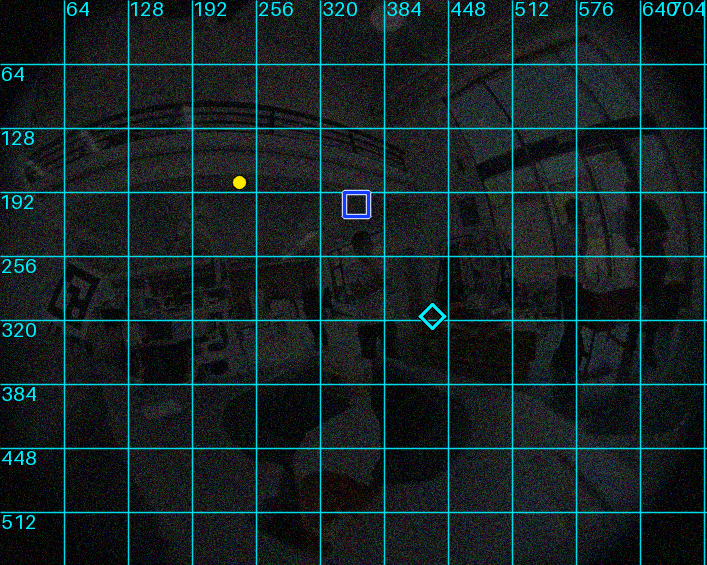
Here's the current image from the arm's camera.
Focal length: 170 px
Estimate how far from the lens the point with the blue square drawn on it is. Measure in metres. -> I'd say 3.09 m.
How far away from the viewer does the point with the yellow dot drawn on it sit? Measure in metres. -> It's about 1.30 m away.
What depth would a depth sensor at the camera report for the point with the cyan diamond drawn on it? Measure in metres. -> Looks like 2.01 m.
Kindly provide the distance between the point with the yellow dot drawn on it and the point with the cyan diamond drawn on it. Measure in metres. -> They're about 2.66 m apart.
